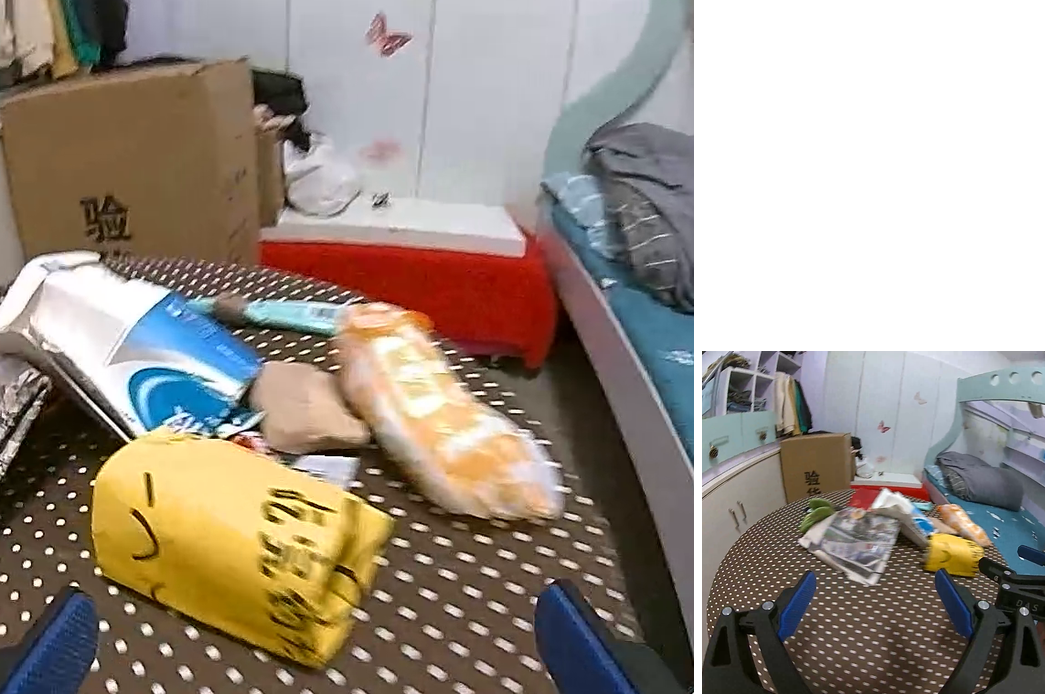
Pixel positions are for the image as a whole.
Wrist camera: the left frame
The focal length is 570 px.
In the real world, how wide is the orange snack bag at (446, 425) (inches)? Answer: 1.7 inches
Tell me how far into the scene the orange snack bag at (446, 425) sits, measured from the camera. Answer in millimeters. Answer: 220 millimeters
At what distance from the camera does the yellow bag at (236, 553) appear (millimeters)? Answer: 163 millimeters
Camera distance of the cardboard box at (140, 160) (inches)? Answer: 35.2 inches
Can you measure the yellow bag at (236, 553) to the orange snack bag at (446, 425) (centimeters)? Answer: 10.2 centimeters
